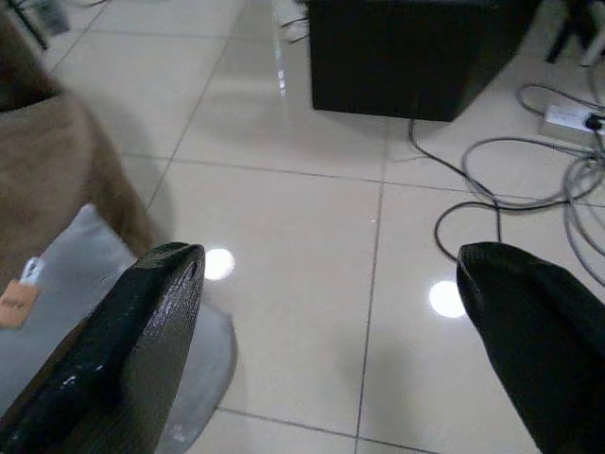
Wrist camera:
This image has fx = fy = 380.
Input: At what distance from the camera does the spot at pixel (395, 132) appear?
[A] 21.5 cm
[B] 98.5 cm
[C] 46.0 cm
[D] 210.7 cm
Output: [B] 98.5 cm
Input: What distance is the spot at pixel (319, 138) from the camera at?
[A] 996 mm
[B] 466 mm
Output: [A] 996 mm
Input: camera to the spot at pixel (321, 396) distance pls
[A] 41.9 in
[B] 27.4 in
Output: [B] 27.4 in
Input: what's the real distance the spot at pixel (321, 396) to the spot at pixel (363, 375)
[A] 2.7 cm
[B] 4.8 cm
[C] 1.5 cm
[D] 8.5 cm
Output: [D] 8.5 cm
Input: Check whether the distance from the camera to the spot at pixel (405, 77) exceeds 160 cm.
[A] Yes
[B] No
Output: [B] No
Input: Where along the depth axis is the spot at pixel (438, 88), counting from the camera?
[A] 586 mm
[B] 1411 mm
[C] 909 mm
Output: [C] 909 mm
